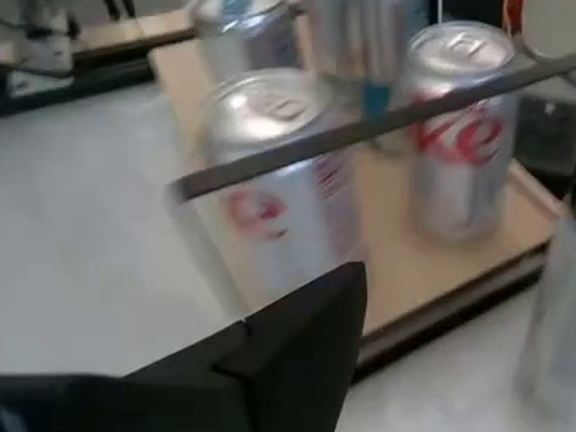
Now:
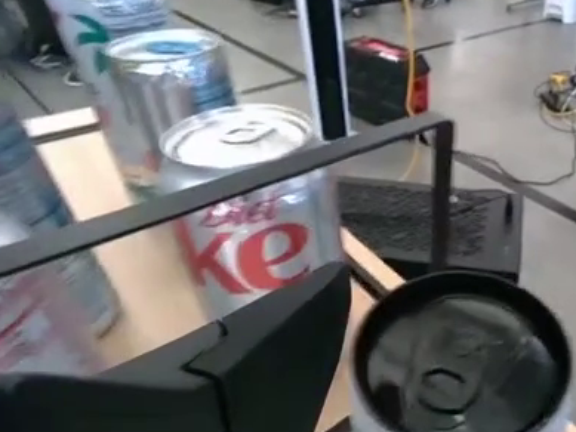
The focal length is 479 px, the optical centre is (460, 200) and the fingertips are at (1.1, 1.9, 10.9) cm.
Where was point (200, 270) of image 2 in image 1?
[426, 143]
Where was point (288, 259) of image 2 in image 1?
[488, 143]
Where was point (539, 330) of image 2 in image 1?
out of view
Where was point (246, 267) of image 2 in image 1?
[462, 144]
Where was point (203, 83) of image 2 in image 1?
out of view
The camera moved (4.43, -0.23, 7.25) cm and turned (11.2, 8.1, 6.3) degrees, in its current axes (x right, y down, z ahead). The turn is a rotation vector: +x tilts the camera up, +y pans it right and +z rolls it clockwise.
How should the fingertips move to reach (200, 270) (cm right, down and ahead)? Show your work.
In image 1: (426, 143)
Lens distortion: small
With the camera's turn undone = (426, 143) rotated by (-11.2, -8.1, -6.3) degrees = (356, 245)
Disparity in x = 356 - 200 = 156 px
Pixels from centre = 356 - 460 = -104 px
Depth = (focal length × move right - pixels from centre × move ahead) / disparity = (479 × 4.43 - (-104) × 7.25) / 156 = (2121.97 - (-754)) / 156 = 2875.97 / 156 = 18.4 cm
Right of the camera = (x - centre x) × depth / focal length = (200 - 460) × 18.4 / 479 = -10.0 cm
Down from the camera = (y - centre y) × depth / focal length = (270 - 200) × 18.4 / 479 = 2.7 cm
Offset = (right, down, depth) - fingertips = (-10.0, 2.7, 18.4) - (1.1, 1.9, 10.9) = (-11.1, 0.8, 7.5) cm
Between the fingers? no
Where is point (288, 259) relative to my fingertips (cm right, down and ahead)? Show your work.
In image 1: (488, 143)
Lens distortion: small
With the camera's turn undone = (488, 143) rotated by (-11.2, -8.1, -6.3) degrees = (419, 238)
Disparity in x = 419 - 288 = 131 px
Pixels from centre = 419 - 460 = -41 px
Depth = (focal length × move right - pixels from centre × move ahead) / disparity = (479 × 4.43 - (-41) × 7.25) / 131 = (2121.97 - (-297.25)) / 131 = 2419.22 / 131 = 18.5 cm
Right of the camera = (x - centre x) × depth / focal length = (288 - 460) × 18.5 / 479 = -6.6 cm
Down from the camera = (y - centre y) × depth / focal length = (259 - 200) × 18.5 / 479 = 2.3 cm
Offset = (right, down, depth) - fingertips = (-6.6, 2.3, 18.5) - (1.1, 1.9, 10.9) = (-7.7, 0.4, 7.6) cm
Between the fingers? no
